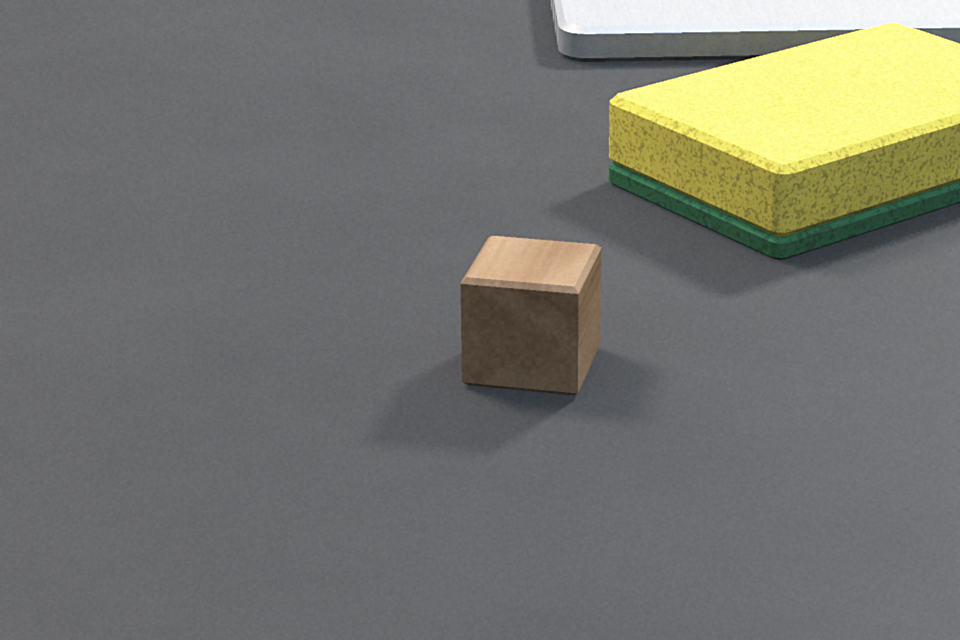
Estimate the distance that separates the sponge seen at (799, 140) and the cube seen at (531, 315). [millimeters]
about 118 mm
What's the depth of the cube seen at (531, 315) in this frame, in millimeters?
about 540 mm
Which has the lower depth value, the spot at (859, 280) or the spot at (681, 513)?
the spot at (681, 513)
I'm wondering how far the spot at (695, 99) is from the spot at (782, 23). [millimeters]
about 118 mm
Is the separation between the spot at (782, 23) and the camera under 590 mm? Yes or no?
no
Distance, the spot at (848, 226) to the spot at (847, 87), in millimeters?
about 52 mm
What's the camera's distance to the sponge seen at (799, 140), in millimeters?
about 622 mm
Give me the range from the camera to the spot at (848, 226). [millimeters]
about 626 mm
